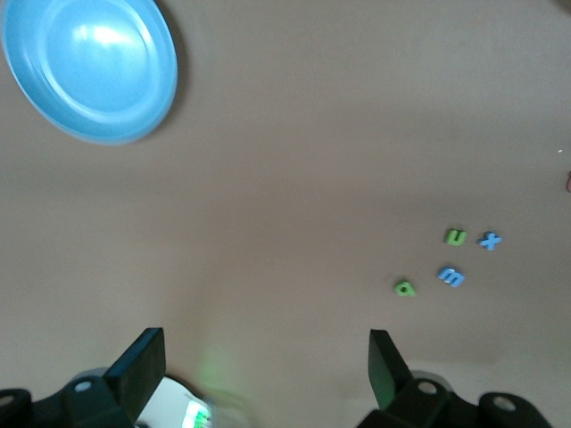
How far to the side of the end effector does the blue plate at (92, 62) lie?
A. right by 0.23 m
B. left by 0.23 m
B
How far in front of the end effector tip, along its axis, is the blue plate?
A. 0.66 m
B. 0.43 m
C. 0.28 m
C
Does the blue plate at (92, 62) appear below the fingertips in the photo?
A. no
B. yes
A
